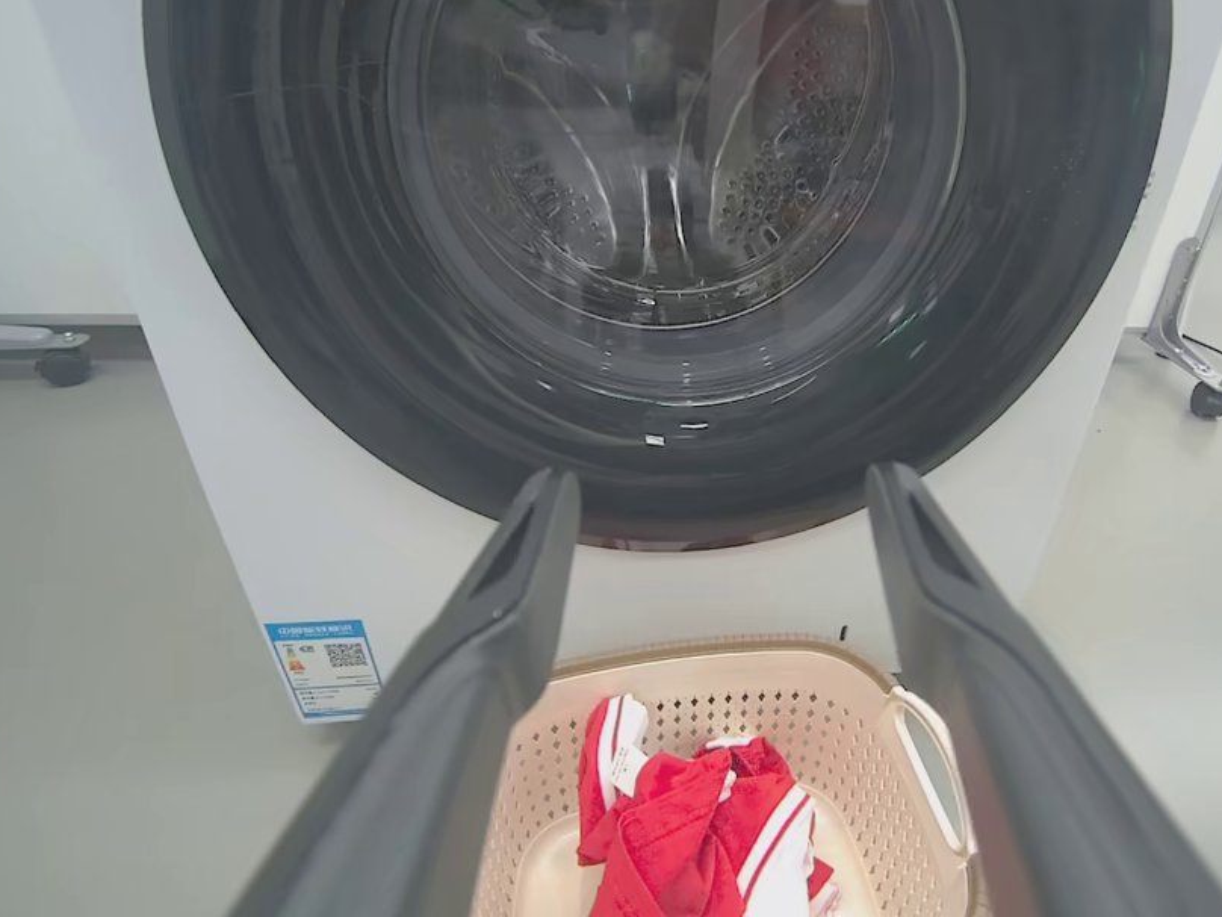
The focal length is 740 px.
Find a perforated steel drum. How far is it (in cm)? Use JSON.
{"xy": [800, 132], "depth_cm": 40.5}
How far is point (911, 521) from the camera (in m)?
0.091
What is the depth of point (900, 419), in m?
0.422
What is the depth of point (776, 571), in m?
0.521
